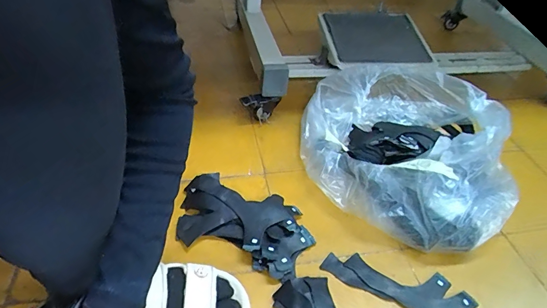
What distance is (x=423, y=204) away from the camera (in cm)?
58.5

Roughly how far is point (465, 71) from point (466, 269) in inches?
20.57

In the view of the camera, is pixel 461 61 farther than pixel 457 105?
Yes

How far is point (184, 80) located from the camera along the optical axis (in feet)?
1.23

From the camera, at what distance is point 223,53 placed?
3.667 ft

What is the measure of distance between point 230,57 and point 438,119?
0.62 m

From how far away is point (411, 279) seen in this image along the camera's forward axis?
56.5cm

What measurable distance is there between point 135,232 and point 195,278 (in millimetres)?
190

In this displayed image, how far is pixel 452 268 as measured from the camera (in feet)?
1.89

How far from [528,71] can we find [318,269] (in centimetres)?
70.3

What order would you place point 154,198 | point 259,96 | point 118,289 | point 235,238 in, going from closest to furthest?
point 118,289
point 154,198
point 235,238
point 259,96

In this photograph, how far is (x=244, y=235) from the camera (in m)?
0.59

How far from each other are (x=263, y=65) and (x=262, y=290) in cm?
43.1

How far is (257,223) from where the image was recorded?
59.3 centimetres

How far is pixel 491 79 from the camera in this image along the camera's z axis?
2.984 feet

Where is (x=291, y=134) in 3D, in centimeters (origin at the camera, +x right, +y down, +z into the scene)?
(3.7, -4.2, 77.9)

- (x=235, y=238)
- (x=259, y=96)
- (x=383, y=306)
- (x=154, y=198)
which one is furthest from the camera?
(x=259, y=96)

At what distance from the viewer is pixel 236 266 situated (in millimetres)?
567

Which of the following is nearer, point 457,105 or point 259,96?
point 457,105

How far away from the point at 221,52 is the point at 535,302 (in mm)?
957

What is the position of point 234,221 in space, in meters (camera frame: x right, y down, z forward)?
(-0.064, 0.111, 0.598)

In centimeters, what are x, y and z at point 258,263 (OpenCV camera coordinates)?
(-2.3, 16.8, 56.3)

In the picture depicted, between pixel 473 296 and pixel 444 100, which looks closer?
pixel 473 296
